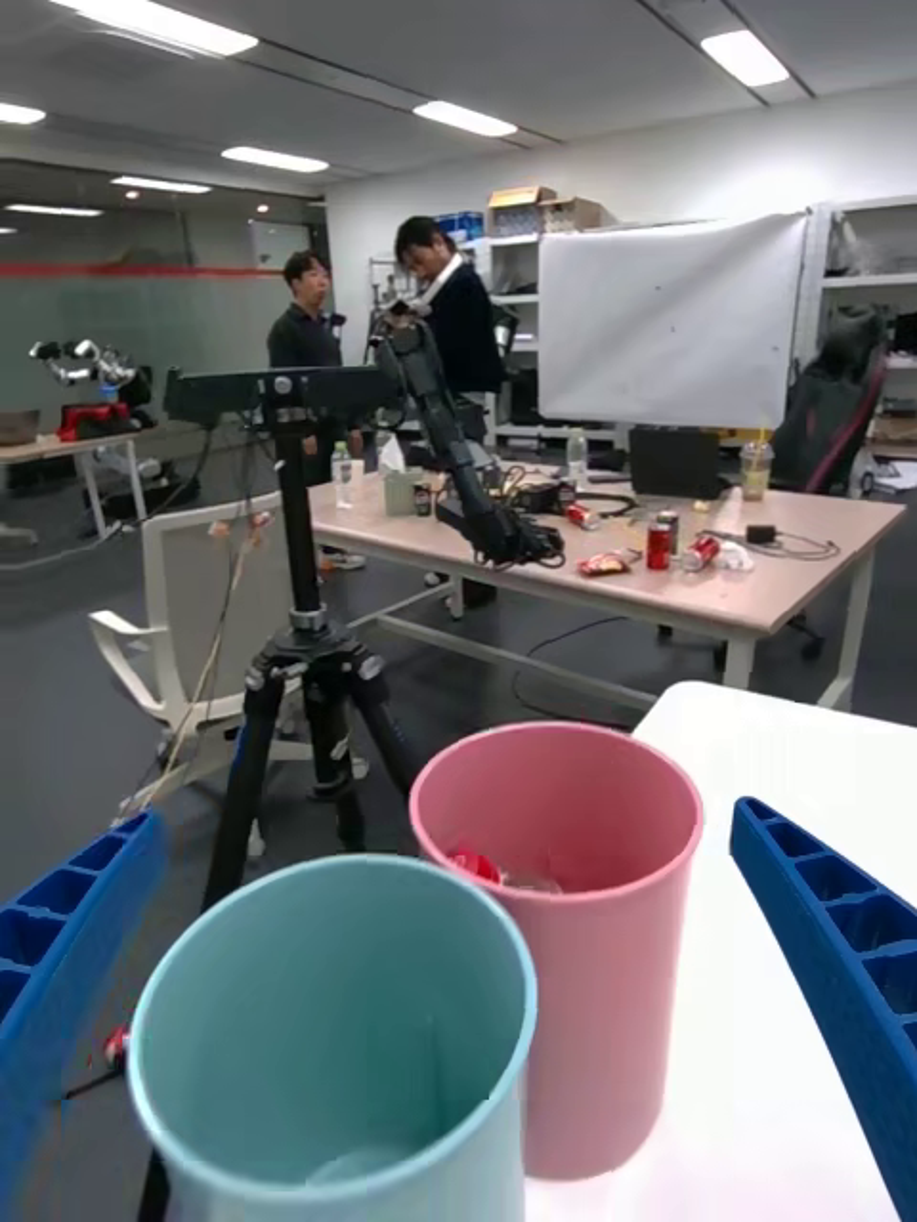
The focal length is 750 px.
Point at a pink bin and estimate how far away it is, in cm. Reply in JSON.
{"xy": [621, 837], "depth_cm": 49.3}
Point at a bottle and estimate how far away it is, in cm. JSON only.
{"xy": [342, 472], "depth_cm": 251.8}
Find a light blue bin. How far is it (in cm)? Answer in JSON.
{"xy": [339, 1037], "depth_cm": 40.3}
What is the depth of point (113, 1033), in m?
1.482
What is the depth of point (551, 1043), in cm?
39.3
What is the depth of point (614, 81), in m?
5.287
